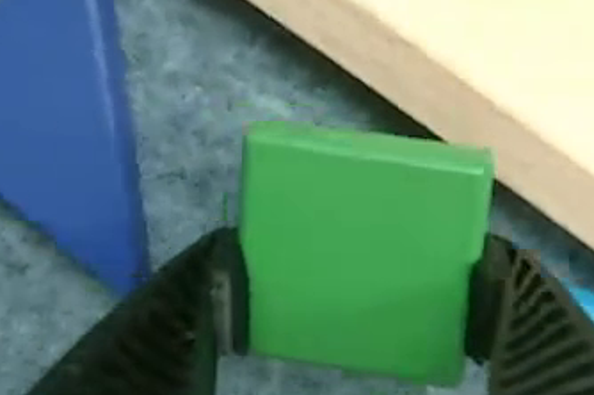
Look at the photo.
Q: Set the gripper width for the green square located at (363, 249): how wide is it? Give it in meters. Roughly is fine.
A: Close to 0.03 m.
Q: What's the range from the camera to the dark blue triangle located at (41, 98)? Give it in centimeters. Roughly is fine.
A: Its depth is about 13 cm.
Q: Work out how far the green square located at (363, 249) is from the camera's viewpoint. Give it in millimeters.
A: It's 115 mm away.
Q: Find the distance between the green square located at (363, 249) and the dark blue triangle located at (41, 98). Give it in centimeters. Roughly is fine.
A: About 6 cm apart.
